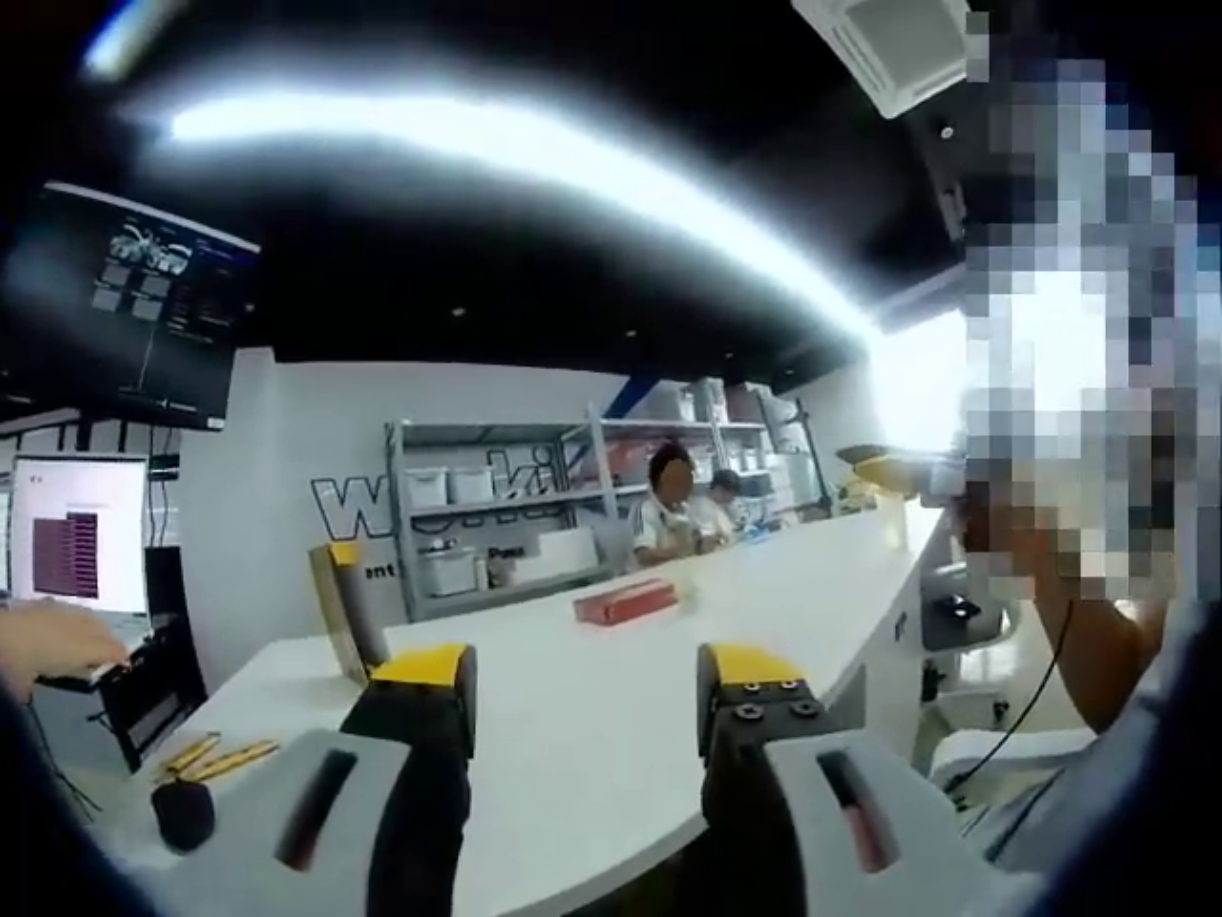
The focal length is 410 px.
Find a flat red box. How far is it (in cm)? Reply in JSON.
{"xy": [625, 604], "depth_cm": 84.3}
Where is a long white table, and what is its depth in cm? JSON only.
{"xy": [573, 736], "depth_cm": 33.9}
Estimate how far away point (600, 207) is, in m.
2.239
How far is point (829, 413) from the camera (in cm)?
475.4
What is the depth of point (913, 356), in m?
3.726
